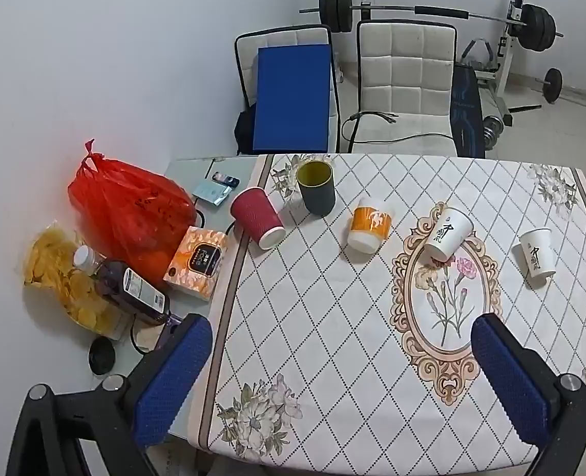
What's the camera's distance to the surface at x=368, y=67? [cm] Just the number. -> 108.3
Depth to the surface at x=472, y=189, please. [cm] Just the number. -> 60.3
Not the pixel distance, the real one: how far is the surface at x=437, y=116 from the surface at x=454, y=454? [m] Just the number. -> 1.230
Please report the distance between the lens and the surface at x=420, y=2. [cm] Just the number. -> 151.0
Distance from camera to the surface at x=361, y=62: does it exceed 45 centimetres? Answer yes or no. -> Yes.
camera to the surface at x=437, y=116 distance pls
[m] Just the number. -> 1.156
